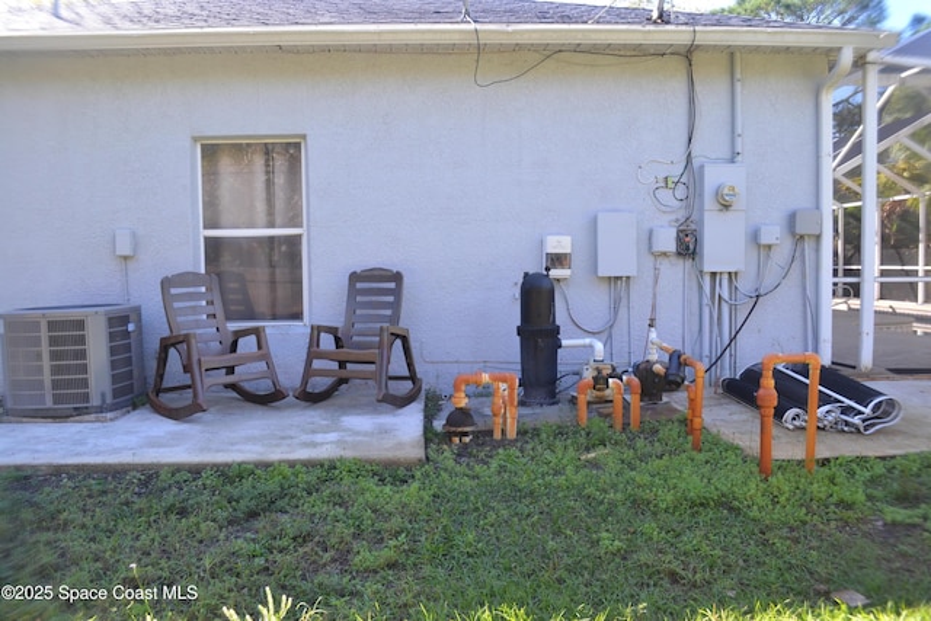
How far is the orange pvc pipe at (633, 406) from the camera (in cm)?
457.0
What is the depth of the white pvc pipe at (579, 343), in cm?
502.1
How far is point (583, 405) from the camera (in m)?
4.71
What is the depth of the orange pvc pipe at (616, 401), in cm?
457.8
